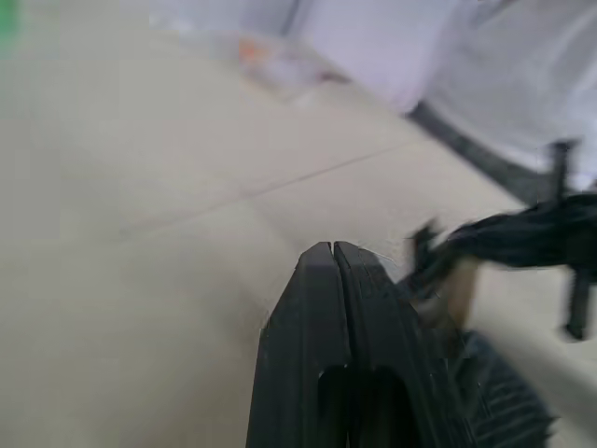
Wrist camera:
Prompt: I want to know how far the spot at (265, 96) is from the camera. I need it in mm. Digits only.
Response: 519

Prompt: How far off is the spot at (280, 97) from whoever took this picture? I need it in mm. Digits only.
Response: 534

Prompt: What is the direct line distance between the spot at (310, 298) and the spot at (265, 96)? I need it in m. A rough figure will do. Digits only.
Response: 0.50

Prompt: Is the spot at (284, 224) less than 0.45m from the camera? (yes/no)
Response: Yes.

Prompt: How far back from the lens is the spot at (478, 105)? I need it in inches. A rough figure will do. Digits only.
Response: 34

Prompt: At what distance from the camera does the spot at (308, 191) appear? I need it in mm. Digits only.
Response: 377

